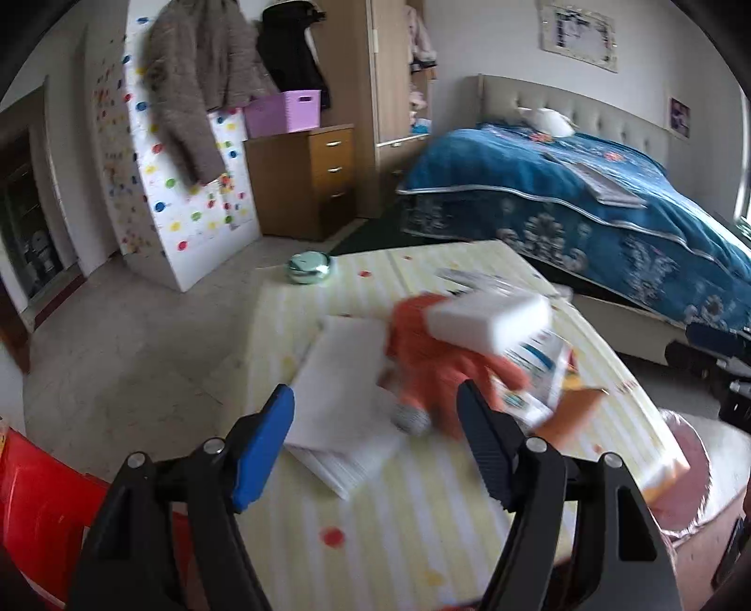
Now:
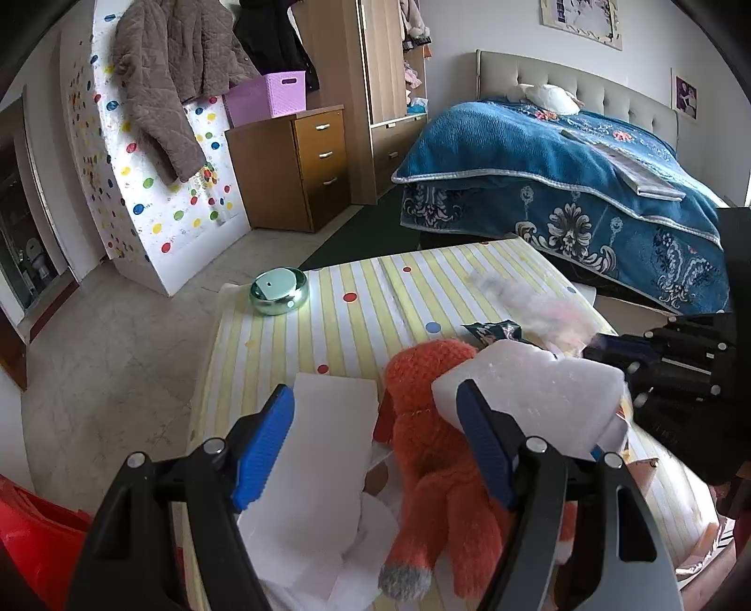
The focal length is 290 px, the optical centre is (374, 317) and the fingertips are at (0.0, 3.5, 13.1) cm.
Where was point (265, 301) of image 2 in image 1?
[301, 272]
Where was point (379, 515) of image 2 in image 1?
[387, 397]
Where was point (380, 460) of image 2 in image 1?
[388, 365]
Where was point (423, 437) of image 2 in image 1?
[418, 346]
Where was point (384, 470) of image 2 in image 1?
[390, 370]
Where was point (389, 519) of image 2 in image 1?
[395, 400]
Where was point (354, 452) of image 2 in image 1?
[368, 363]
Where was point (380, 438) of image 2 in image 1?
[387, 352]
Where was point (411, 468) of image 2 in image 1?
[411, 362]
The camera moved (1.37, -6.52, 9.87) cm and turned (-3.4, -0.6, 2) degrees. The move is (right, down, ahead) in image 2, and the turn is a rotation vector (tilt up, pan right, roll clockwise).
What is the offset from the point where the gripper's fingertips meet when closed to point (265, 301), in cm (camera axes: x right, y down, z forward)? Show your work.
Same point in image 1: (301, 272)
Lens distortion: small
Without the rotation = (301, 272) rotated by (3.4, 0.6, -2) degrees = (302, 257)
Disparity in y = 257 - 301 = -44 px
Pixels from centre = 257 - 317 = -60 px
Depth = (focal length * move down - pixels from centre * move ahead) / disparity = (290 * (-6.52) - (-60) * 9.87) / (-44) = (-1890.8 - (-592.2)) / (-44) = -1298.6 / (-44) = 29.5 cm
Right of the camera: about -11.7 cm
Down from the camera: about -1.7 cm
Offset = (right, down, depth) - fingertips = (-11.7, -1.7, 29.5) - (0.0, 3.5, 13.1) = (-11.7, -5.2, 16.4) cm
Between the fingers? no
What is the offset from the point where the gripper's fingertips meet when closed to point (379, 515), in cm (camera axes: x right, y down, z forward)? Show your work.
Same point in image 1: (387, 397)
Lens distortion: too large to triangulate
Estimated depth: about 14.7 cm
Right of the camera: about 0.3 cm
Down from the camera: about 12.1 cm
Offset = (right, down, depth) - fingertips = (0.3, 12.1, 14.7) - (0.0, 3.5, 13.1) = (0.3, 8.6, 1.6) cm
Between the fingers? no
